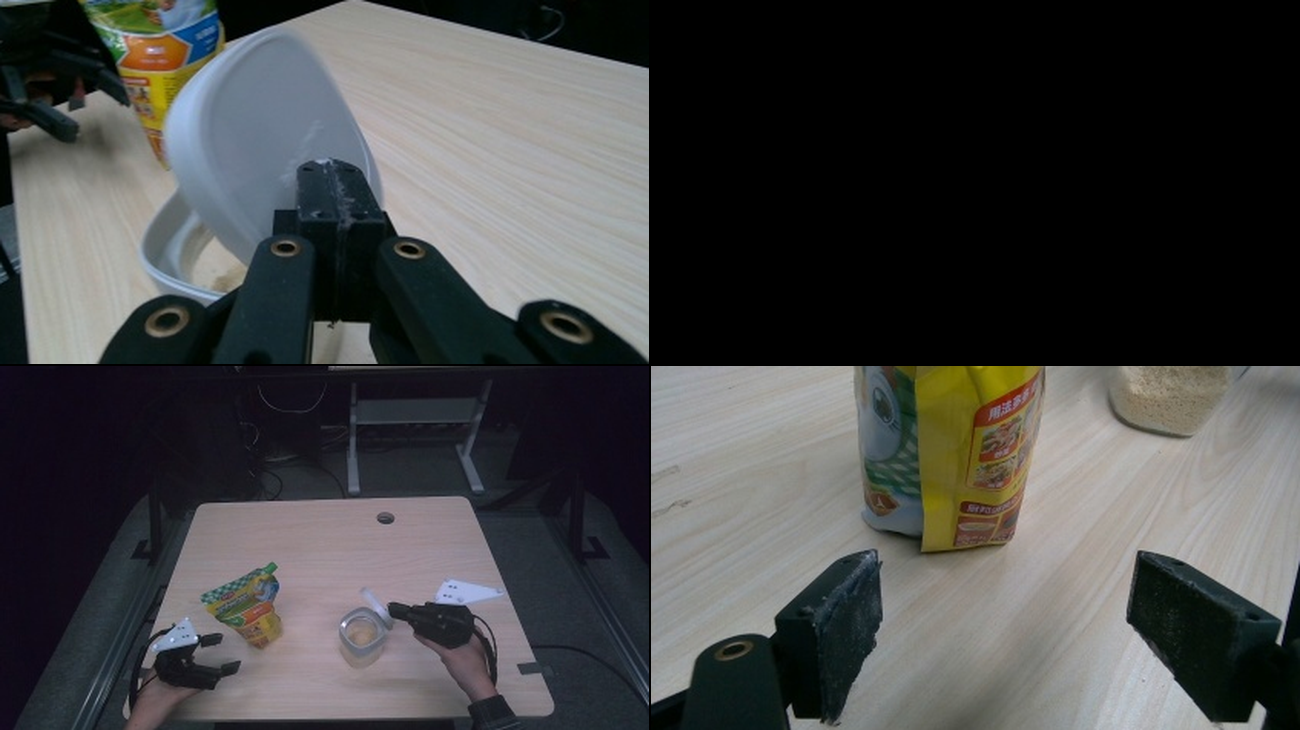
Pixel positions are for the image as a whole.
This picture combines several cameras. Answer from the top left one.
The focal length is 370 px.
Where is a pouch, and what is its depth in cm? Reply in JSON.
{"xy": [155, 24], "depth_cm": 26.9}
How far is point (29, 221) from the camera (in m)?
0.325
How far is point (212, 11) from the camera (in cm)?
28.0
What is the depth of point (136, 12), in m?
0.265
